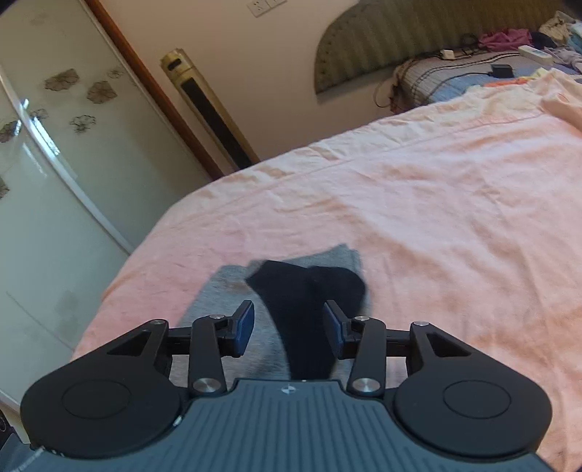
Prompt: Does the point at (278, 51) or the point at (517, 300) sit farther from the camera?
Response: point at (278, 51)

Prompt: Using depth, how far is the point at (517, 300) from the point at (143, 150), in cm? Digits only.
Response: 142.4

Prompt: At what distance from the camera does the point at (133, 40) appear, in cm? Digits only.
Response: 99.8

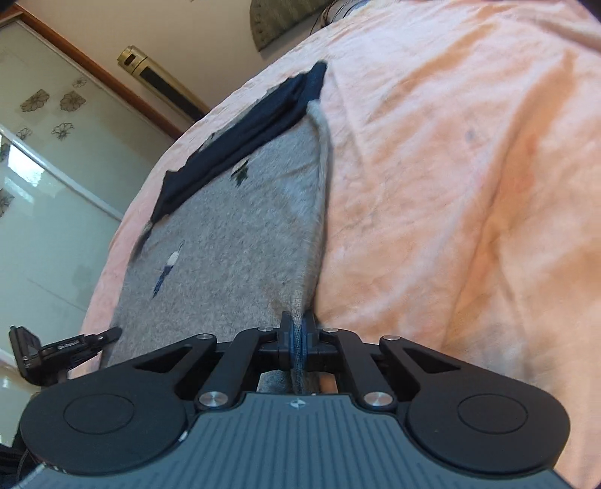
Prompt: Does the point at (230, 265) or the point at (508, 158) sit farther from the camera?
Response: point at (230, 265)

Prompt: Using depth, how far is the point at (230, 265) from the point at (508, 158), in cm? Digits only.
Response: 21.7

Prompt: At what distance from the camera does the point at (156, 82) appear, in cm? Digits only.
Response: 108.2

